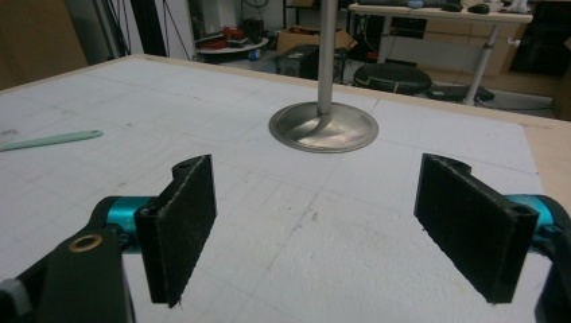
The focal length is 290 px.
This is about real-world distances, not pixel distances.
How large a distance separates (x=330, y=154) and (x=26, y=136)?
1.313 ft

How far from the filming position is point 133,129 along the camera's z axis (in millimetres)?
398

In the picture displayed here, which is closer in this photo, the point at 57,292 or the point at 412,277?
the point at 57,292

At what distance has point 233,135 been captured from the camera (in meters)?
0.381

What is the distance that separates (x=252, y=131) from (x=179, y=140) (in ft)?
0.306

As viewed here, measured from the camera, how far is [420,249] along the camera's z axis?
8.99 inches

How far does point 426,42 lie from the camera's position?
180.2 centimetres

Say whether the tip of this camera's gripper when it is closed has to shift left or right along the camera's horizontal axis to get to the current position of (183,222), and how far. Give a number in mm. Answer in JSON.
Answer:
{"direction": "left", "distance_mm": 37}

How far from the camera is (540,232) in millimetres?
68

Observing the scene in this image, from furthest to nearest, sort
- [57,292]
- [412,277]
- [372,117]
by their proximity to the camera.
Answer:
[372,117] → [412,277] → [57,292]

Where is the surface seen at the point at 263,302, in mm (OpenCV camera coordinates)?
(-15, 94, 194)

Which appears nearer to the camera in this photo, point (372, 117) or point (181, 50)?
point (372, 117)

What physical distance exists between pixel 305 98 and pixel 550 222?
432 millimetres

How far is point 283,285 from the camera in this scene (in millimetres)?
204

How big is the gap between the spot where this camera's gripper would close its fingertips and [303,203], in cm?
16.4

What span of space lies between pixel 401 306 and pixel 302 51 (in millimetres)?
1869

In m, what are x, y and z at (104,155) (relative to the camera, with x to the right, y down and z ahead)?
(-0.216, -0.006, 0.345)

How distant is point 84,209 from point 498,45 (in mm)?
2599

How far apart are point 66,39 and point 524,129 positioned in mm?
2118

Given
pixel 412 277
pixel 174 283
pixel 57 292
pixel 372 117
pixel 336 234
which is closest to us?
pixel 57 292

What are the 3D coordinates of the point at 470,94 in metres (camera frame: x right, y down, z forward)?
(1.105, -0.394, 1.737)

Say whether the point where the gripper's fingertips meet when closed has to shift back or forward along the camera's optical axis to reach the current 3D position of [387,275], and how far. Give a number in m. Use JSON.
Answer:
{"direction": "forward", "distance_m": 0.098}

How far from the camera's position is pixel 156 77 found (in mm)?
581

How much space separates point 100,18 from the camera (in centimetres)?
186.7

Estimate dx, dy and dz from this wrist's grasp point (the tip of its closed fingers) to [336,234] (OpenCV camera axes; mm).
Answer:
(33, 55, 129)

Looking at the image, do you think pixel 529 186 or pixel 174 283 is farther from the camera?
pixel 529 186

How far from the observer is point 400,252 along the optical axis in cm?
22.7
